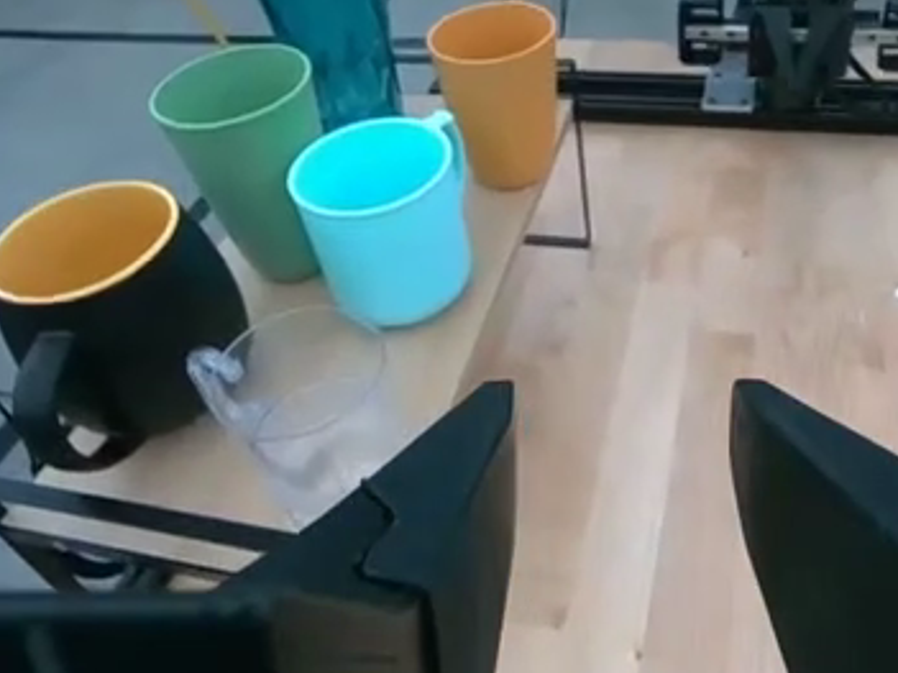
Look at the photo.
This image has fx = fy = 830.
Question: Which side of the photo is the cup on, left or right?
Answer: left

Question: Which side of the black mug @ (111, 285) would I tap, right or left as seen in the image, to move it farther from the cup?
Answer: right

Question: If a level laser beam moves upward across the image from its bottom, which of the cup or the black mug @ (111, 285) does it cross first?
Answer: the black mug

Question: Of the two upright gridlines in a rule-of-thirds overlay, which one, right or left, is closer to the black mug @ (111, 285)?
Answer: left

